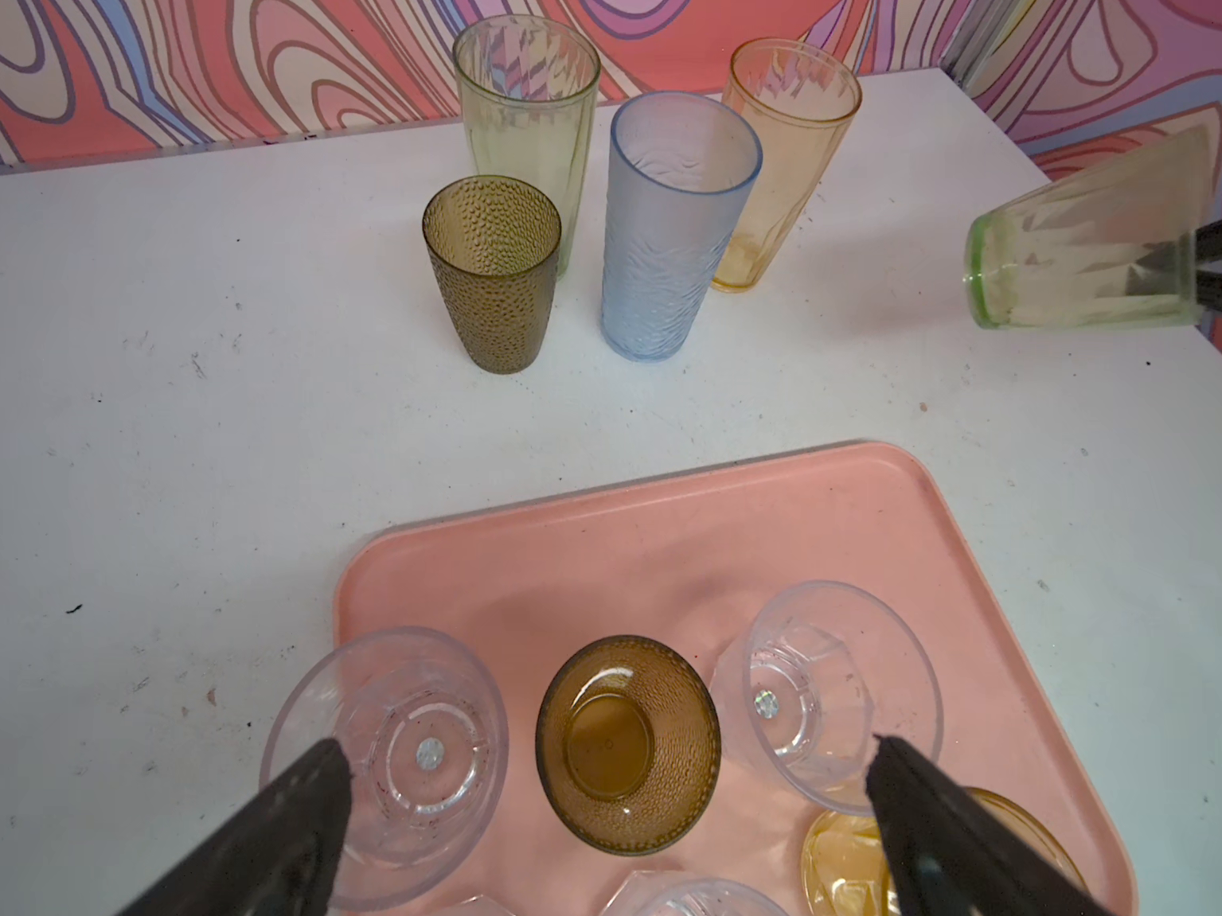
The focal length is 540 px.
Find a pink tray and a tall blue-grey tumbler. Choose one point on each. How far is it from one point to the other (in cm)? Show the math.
Pink tray: at (664, 559), depth: about 32.8 cm
Tall blue-grey tumbler: at (685, 150), depth: about 32.5 cm
Offset in the image plane: about 23.3 cm
Depth offset = 32.8 - 32.5 = 0.3 cm
Straight-line distance = sqrt(offset in the image plane^2 + depth offset^2) = sqrt(23.3^2 + 0.3^2) = 23.3 cm
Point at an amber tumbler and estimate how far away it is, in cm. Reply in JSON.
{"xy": [627, 734], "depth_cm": 28.0}
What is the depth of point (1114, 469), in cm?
40.3
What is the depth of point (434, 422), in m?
0.353
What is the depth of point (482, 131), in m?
0.305
